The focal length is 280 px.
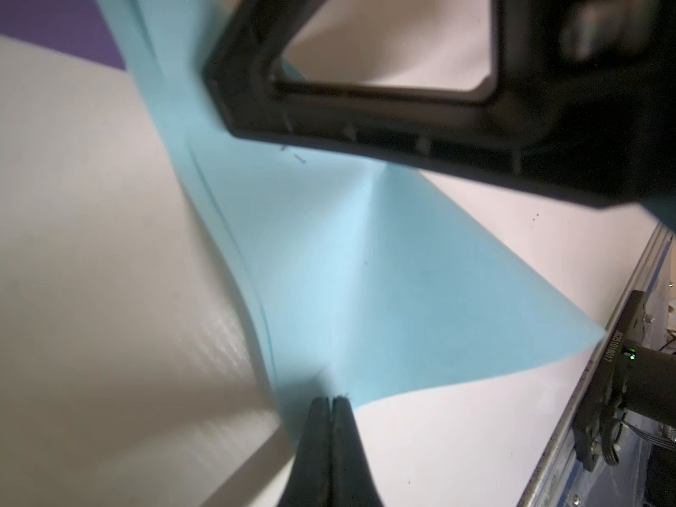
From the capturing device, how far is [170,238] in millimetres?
67

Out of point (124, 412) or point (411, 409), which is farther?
point (411, 409)

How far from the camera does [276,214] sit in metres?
0.080

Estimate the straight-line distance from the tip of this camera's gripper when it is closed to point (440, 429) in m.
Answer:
0.081

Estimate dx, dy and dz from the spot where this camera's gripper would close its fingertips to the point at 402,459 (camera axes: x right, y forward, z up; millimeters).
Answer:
(32, 36, -39)

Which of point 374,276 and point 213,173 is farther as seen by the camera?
point 374,276

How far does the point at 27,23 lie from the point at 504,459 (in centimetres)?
27.8

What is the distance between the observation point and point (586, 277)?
245 millimetres

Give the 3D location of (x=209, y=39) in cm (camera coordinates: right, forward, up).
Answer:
(-3.0, 6.5, 4.7)

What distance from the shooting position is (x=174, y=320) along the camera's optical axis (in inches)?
2.79

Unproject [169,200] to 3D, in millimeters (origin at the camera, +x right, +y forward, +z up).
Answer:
(-40, 65, 12)

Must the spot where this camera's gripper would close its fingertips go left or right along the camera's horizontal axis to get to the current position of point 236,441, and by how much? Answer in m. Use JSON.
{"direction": "left", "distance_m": 0.028}

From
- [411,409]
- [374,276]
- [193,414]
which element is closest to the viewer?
[193,414]

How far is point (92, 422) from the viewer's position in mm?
64

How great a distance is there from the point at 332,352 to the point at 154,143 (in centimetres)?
7.7

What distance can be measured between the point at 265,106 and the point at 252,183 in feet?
0.064

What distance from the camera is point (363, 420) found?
113 millimetres

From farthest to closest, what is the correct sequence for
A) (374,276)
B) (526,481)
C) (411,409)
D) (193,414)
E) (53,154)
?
(526,481)
(411,409)
(374,276)
(193,414)
(53,154)

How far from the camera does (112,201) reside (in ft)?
0.194

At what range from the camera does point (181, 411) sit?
75mm

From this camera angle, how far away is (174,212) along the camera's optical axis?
0.066 m

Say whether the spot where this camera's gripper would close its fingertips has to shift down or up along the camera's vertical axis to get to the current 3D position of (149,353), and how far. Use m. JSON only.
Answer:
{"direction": "up", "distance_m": 0.027}

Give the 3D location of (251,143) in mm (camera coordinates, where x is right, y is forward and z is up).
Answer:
(-23, 73, 27)

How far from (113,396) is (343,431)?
58mm

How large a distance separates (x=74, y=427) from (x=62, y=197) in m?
0.048

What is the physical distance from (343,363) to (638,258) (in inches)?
17.25

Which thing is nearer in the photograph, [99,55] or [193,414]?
[99,55]
